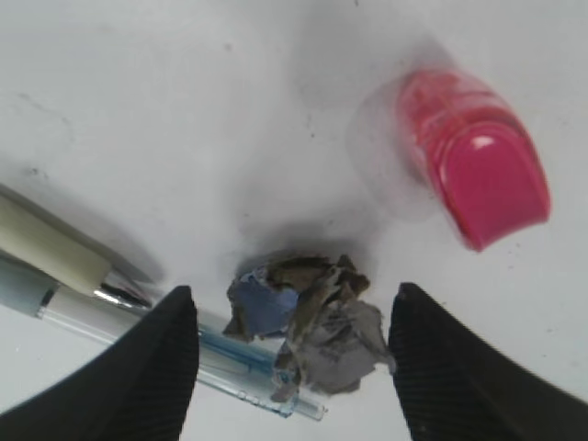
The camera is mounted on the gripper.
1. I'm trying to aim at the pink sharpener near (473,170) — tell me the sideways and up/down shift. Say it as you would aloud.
Right: three centimetres and up: four centimetres
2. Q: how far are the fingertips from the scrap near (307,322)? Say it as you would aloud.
One centimetre
